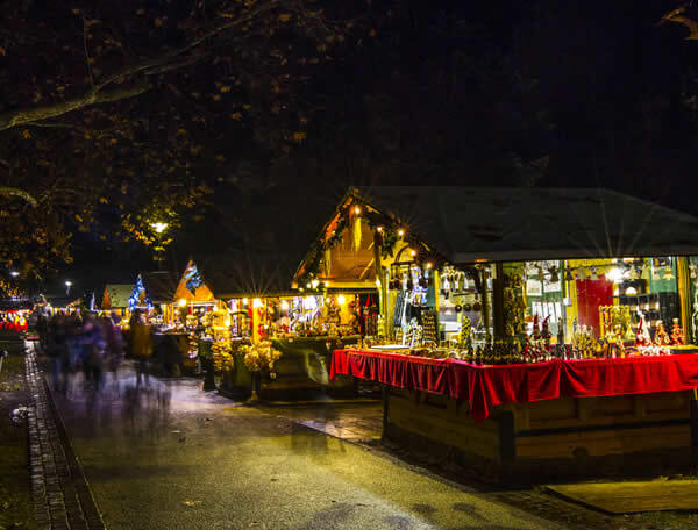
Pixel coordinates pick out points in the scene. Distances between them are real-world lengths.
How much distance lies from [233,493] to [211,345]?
502 inches

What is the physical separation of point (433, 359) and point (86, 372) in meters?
14.6

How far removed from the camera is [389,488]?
8.24 metres

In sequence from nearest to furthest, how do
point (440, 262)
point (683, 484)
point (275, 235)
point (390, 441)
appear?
point (683, 484)
point (440, 262)
point (390, 441)
point (275, 235)

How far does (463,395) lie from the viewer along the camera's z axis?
8.55m

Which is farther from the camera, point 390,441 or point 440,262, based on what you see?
point 390,441

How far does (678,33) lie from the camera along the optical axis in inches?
1318

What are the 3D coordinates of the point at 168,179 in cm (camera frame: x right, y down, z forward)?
(-357, -169, 1320)

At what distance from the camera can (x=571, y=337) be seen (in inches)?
376

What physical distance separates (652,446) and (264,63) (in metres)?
8.56

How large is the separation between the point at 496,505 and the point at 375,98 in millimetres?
26451

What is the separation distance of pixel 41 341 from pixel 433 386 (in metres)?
41.1

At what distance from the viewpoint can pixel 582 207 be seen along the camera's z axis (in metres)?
10.3

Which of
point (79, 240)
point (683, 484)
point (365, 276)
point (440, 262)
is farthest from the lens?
point (79, 240)

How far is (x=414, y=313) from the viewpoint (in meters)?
12.5

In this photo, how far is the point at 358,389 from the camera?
17.8 m

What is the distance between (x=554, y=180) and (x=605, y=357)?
81.9 ft

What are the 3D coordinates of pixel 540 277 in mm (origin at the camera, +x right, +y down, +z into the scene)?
(2880, 184, 10070)

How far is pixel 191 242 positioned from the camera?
4291 centimetres

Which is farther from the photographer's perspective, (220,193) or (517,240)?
(220,193)

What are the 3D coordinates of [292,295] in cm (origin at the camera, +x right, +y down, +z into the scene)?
(-168, 92, 1989)

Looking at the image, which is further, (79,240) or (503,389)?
(79,240)

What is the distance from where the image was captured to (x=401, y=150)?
3081 cm
